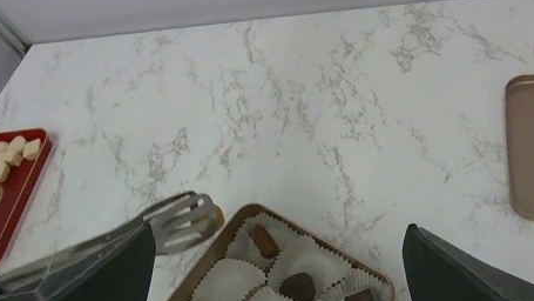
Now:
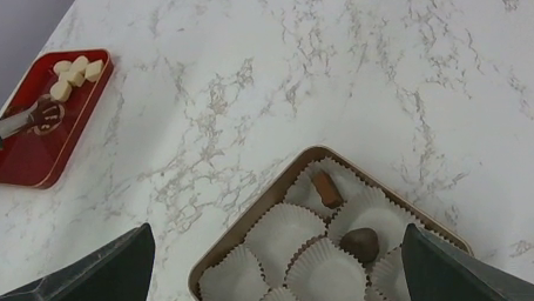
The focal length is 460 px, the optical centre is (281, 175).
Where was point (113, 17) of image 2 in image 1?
[48, 96]
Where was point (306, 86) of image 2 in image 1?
[238, 149]
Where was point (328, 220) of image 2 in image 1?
[266, 269]
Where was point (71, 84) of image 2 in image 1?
[8, 164]
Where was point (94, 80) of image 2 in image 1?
[33, 158]
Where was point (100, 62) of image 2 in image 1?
[38, 141]
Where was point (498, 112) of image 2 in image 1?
[404, 159]
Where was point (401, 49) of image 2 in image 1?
[319, 111]
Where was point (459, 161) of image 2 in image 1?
[376, 204]
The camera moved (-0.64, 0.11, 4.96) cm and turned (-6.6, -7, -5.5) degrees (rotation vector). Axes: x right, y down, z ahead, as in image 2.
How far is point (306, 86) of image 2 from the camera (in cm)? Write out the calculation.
Same point in image 1: (238, 149)
Lens distortion: small
Without the rotation = (238, 149) rotated by (6.6, 7, 5.5) degrees = (299, 94)
Shift in y = 94 - 86 = 8 px, too small to triangulate
Estimated depth ≈ 55.0 cm
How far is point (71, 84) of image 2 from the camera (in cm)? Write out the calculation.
Same point in image 1: (8, 164)
Lens distortion: small
Without the rotation = (8, 164) rotated by (6.6, 7, 5.5) degrees = (81, 91)
Shift in x = 81 - 71 = 10 px
Pixels from centre = 81 - 281 = -200 px
Depth = (focal length * move right - pixels from centre * move ahead) / shift = (460 * (-0.64) - (-200) * 4.96) / 10 = (-294.4 - (-992)) / 10 = 697.6 / 10 = 69.8 cm
